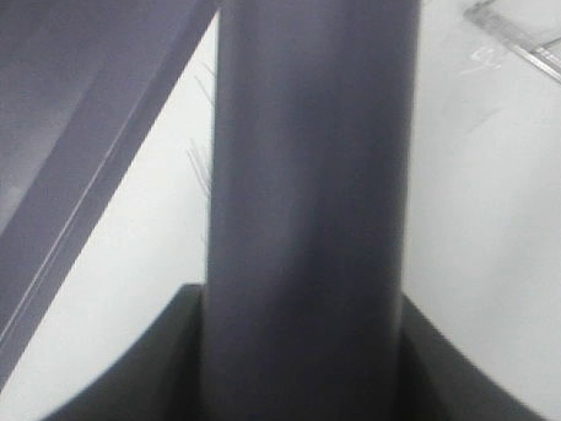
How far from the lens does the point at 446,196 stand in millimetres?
298

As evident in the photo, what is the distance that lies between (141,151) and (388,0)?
0.653 ft

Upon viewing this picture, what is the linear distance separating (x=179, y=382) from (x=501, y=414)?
1.63 inches

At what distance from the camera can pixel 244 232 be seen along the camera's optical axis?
91 millimetres

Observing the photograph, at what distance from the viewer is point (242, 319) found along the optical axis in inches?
3.57

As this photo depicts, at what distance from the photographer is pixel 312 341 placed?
3.46 inches

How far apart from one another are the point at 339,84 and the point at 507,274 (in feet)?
0.803

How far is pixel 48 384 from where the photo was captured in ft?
0.889

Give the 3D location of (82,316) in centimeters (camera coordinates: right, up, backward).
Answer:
(-8.6, -4.5, -27.2)

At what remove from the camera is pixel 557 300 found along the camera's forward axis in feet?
1.013

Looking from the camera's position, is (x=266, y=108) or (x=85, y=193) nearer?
(x=266, y=108)

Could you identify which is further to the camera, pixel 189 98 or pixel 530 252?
pixel 530 252

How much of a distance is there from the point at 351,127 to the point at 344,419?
42mm

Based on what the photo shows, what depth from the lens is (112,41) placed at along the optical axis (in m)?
0.268

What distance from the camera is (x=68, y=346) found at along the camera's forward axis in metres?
0.272

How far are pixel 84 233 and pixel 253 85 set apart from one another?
0.656 ft

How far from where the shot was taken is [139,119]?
0.272 meters

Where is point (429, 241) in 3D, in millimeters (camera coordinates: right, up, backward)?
(71, -15, -297)

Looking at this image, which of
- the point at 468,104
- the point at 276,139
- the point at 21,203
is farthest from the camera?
the point at 468,104

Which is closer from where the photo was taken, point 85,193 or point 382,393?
point 382,393

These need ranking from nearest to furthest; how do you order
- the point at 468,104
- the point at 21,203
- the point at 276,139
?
the point at 276,139
the point at 21,203
the point at 468,104

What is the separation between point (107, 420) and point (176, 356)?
17mm

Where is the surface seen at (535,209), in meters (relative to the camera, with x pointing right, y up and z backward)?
(0.127, 0.001, -0.306)
